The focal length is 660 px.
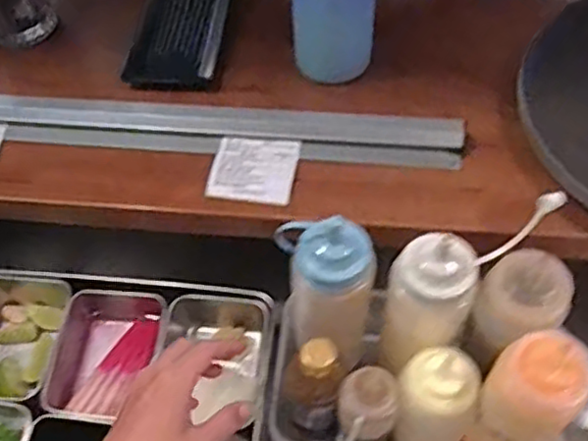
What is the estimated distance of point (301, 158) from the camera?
0.650 metres

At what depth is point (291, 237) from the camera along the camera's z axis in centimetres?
52.8

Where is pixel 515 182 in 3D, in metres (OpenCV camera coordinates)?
(0.206, -0.035, 0.626)

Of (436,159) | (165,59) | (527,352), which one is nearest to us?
(527,352)

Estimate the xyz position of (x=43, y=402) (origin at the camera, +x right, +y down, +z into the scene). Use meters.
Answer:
(-0.248, 0.180, 0.643)

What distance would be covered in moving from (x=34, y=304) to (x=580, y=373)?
22.65 inches

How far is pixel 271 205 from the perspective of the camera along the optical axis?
24.74 inches

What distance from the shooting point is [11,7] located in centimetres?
75.4

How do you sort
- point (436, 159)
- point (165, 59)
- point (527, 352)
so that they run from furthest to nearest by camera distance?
point (165, 59) > point (436, 159) > point (527, 352)

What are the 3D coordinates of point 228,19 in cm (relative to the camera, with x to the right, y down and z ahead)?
(-7.6, -23.0, 76.6)

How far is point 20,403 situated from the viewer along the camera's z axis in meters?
0.640

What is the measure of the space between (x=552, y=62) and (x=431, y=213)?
21.3 cm

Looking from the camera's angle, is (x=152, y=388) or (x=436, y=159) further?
(x=436, y=159)

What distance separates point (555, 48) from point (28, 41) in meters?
0.597

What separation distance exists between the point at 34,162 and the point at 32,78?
17.7 centimetres

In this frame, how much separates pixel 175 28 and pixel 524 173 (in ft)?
1.325

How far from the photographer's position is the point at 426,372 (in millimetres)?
532

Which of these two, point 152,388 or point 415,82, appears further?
point 415,82

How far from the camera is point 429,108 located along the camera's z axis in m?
0.682

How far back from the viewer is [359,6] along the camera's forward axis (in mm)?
656

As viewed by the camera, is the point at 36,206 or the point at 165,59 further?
the point at 165,59

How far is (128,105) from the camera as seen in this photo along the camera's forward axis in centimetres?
68.9

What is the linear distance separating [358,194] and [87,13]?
2.924ft
